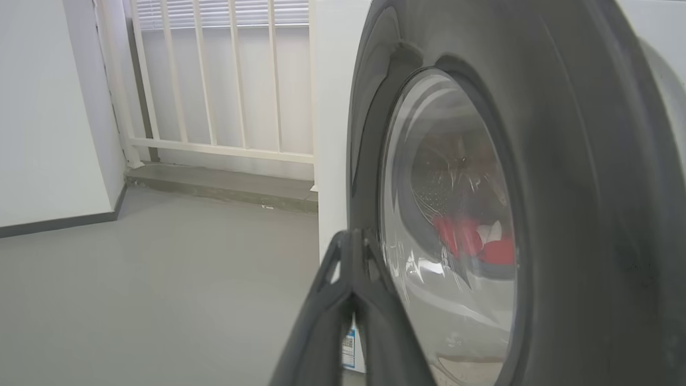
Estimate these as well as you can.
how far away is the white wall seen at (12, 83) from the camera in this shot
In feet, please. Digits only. 3.9
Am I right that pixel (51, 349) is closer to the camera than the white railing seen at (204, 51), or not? Yep
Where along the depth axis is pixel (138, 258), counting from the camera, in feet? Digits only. 3.8
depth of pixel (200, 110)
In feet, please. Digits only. 5.3
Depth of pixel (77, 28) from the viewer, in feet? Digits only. 4.2
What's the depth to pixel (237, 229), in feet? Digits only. 4.5
